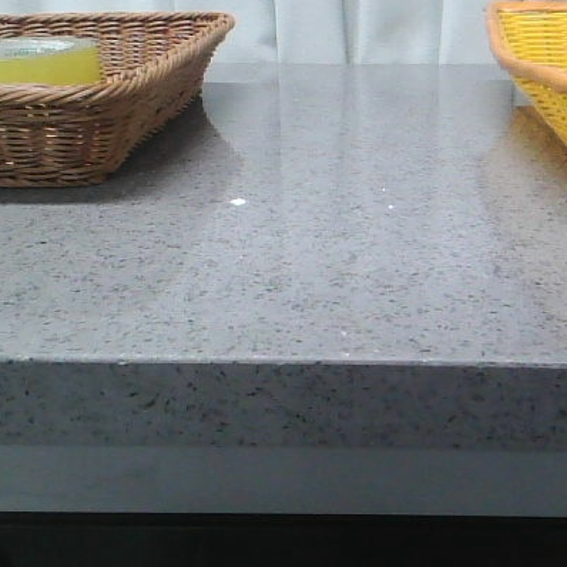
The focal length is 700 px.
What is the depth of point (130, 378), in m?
0.25
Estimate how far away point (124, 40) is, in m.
0.67
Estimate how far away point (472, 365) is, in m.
0.25
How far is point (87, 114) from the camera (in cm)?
37.0
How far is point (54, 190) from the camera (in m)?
0.41
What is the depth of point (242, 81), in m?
0.85
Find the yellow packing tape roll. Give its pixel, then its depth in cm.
(6, 60), 52.5 cm
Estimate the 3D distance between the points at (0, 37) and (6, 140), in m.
0.34
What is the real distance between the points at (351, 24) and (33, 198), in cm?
52.3
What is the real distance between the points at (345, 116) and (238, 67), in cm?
14.1
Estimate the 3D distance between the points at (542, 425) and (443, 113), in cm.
65.8
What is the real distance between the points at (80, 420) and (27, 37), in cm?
53.0
